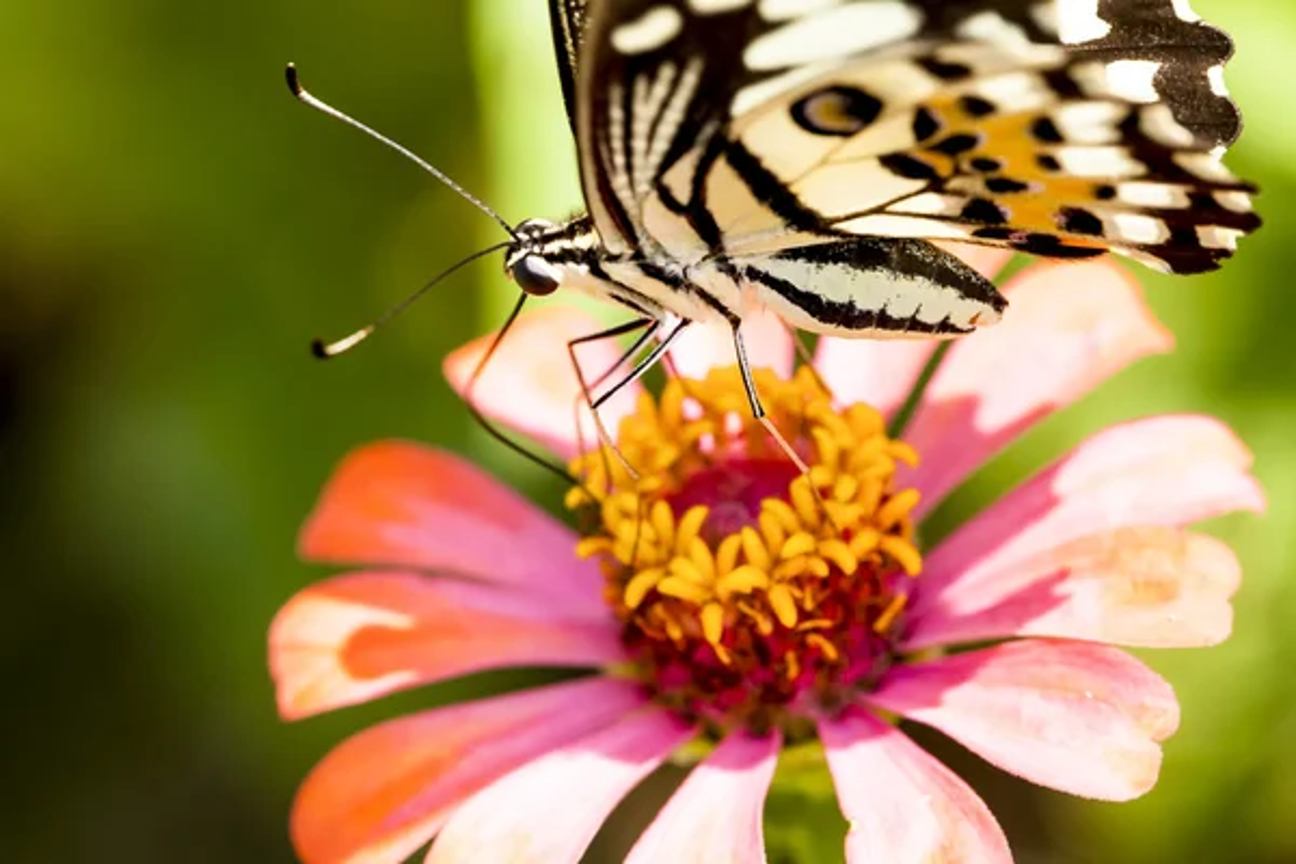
Between the pink petal seen at (417, 638) and the surface at (145, 618), the distance is 4.7 cm.
The estimated depth of the pink petal seen at (417, 638) from the camera is 15.2 cm.
The estimated depth of the surface at (1130, 331) from the camera is 15.6 cm.
The surface at (830, 681) sits 14.6 cm from the camera.
A string stretched from the surface at (1256, 415) to the surface at (1130, 331) would measure 2.2 cm.
From the look of it, the surface at (1256, 415) is 17.4 cm from the camera.
